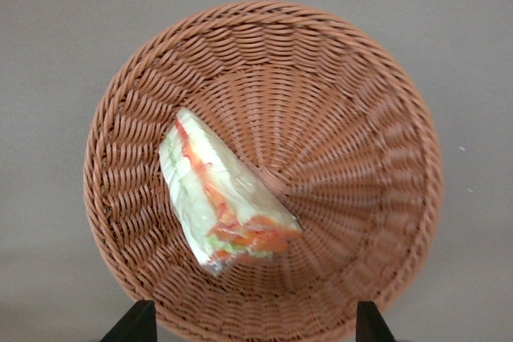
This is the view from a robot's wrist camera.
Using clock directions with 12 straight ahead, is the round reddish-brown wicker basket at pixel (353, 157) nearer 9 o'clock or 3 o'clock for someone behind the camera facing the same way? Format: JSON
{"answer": "3 o'clock"}
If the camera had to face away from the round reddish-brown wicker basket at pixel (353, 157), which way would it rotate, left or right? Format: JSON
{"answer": "left"}
